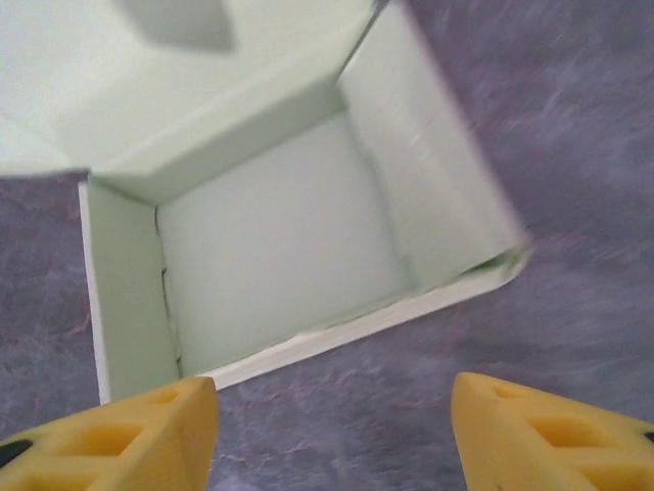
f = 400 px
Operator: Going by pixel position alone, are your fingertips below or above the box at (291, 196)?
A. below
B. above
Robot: A
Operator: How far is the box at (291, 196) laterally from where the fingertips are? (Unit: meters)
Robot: 0.019 m to the left.
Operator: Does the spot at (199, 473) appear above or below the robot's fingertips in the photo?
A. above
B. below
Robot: B
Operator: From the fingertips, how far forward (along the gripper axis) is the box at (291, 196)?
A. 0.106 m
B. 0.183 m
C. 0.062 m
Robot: A
